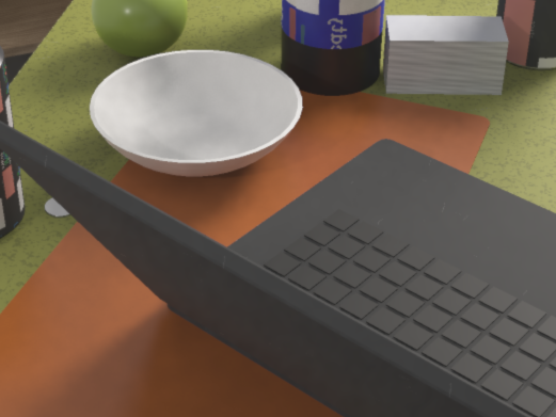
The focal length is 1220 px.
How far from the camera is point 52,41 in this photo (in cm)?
97.1

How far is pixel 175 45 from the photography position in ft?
3.173

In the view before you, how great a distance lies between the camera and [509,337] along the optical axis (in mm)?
680

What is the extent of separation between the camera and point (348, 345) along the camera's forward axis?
0.449m

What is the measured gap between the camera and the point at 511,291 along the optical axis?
2.336ft

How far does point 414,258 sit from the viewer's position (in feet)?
2.407

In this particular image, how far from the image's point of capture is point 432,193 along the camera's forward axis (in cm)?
78.8

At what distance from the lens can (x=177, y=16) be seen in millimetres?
922

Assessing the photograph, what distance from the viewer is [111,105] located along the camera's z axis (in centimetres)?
84.9
